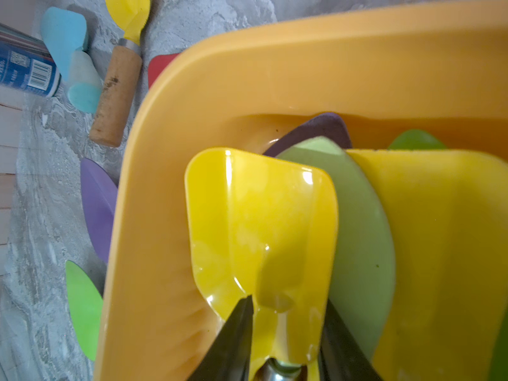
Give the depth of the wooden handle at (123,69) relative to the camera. 18.3cm
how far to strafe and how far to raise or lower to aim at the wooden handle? 14.1cm to the left / 9.1cm up
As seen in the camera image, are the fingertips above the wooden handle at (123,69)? no
